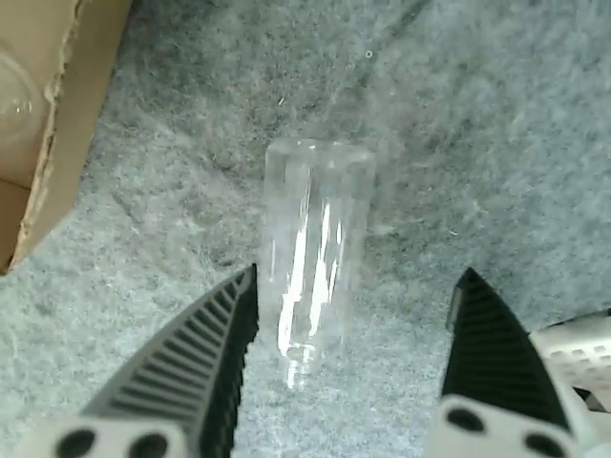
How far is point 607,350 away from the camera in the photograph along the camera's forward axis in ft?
0.720

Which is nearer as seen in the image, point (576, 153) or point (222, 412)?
point (222, 412)

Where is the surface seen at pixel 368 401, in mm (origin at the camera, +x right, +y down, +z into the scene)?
(38, 99, 253)

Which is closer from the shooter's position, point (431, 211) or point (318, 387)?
point (431, 211)

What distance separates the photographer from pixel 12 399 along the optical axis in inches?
10.44

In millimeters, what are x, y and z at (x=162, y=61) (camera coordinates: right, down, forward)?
(-59, -71, 181)

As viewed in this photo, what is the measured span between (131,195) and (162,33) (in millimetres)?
73

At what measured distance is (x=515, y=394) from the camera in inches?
3.21

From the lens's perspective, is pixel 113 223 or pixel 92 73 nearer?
pixel 92 73

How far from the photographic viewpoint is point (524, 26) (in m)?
0.175

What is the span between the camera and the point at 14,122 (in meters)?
0.194

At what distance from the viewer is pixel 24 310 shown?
235 mm

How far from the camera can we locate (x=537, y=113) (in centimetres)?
18.7

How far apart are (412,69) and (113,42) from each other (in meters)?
0.120

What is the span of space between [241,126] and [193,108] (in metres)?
0.022

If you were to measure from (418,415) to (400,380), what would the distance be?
0.099 ft

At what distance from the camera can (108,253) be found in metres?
0.218
